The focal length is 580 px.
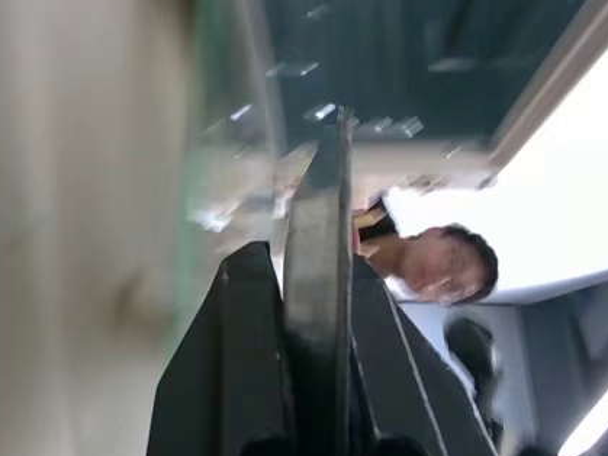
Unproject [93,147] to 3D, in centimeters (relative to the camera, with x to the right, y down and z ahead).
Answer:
(-5.6, -2.2, 14.8)

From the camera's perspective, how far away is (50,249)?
0.424 feet

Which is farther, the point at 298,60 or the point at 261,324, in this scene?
the point at 298,60

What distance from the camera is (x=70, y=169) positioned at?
13.7 cm

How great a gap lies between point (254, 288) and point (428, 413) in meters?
0.03

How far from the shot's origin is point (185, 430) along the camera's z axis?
61 mm

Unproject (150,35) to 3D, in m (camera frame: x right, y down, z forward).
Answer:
(-0.052, -0.065, 0.187)

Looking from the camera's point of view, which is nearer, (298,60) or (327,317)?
(327,317)

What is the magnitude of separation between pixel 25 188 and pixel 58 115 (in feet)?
0.07

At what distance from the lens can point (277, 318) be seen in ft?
0.23

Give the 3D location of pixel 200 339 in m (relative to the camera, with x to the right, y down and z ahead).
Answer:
(-0.013, 0.014, 0.069)

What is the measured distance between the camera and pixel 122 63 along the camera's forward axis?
0.544 feet

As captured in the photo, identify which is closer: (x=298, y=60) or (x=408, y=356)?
(x=408, y=356)

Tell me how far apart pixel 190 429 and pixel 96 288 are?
10.0 cm

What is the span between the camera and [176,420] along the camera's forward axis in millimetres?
62

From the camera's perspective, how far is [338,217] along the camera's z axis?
73 millimetres

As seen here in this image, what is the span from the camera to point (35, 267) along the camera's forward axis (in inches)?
4.87

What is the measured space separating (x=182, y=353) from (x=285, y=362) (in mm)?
13

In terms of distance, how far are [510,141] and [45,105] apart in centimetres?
34.1

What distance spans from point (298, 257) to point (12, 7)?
0.09 meters

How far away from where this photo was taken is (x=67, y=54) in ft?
0.44
